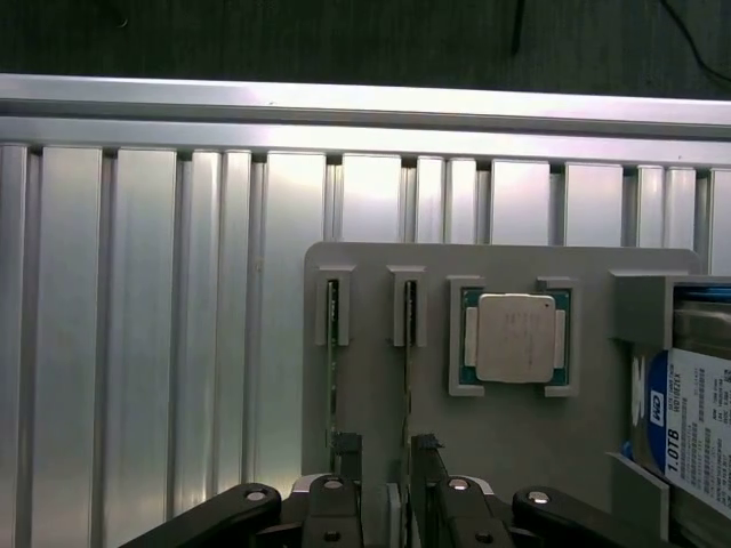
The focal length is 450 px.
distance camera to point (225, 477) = 9.3 inches
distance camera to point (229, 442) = 9.3 inches
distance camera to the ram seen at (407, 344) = 8.0 inches
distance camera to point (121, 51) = 41.7 inches
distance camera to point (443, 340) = 9.0 inches
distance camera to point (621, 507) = 8.8 inches
